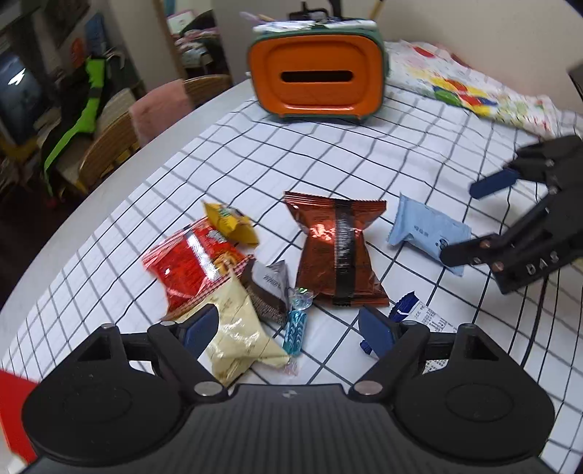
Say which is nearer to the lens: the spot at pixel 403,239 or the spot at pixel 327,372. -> the spot at pixel 327,372
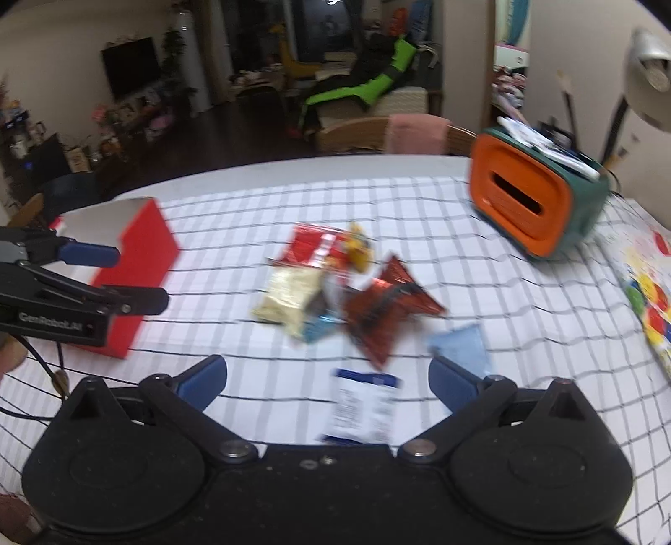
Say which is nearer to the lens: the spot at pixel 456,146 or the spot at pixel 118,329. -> the spot at pixel 118,329
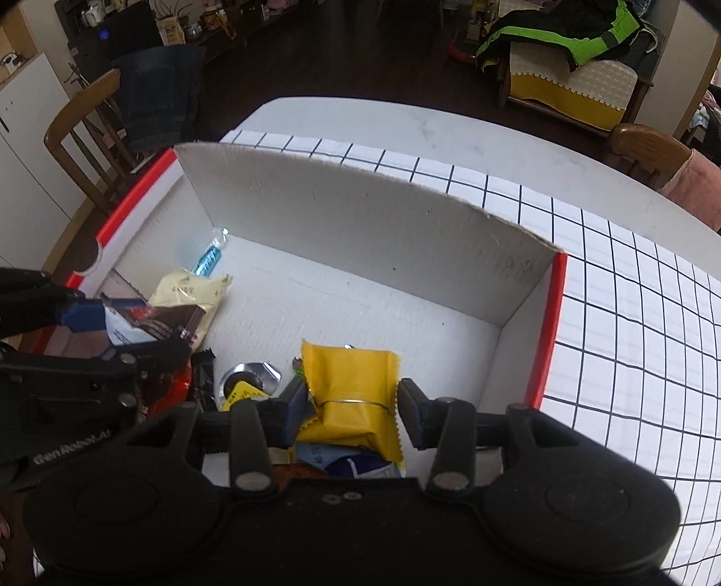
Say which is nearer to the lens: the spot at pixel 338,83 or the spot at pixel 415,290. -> the spot at pixel 415,290
